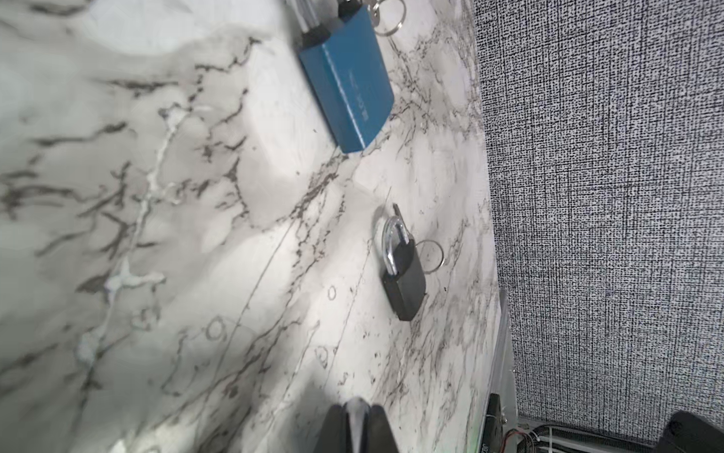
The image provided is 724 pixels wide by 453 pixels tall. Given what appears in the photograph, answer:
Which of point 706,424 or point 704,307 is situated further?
point 704,307

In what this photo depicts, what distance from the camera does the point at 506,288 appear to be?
59.7cm

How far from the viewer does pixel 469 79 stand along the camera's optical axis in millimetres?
376

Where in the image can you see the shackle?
[356, 424]

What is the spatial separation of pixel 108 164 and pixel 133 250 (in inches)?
0.67

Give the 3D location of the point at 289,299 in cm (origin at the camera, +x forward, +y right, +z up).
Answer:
(11.1, -2.4, -2.3)

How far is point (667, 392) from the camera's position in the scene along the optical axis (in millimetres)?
545

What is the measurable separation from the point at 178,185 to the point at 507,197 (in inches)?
21.25

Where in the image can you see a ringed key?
(372,7)

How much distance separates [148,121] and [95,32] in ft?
0.06

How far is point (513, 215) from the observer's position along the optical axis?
54.8cm

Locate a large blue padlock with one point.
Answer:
(346, 80)

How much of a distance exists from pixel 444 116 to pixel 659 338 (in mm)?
514

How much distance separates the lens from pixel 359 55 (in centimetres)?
12.7

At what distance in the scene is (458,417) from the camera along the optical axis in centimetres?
29.3

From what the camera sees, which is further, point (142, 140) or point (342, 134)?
point (342, 134)

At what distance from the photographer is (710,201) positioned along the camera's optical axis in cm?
44.0

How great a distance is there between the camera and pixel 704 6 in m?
0.39

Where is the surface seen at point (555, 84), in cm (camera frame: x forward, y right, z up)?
(46.6, 26.0, 17.9)

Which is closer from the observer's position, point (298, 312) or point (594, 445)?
point (298, 312)
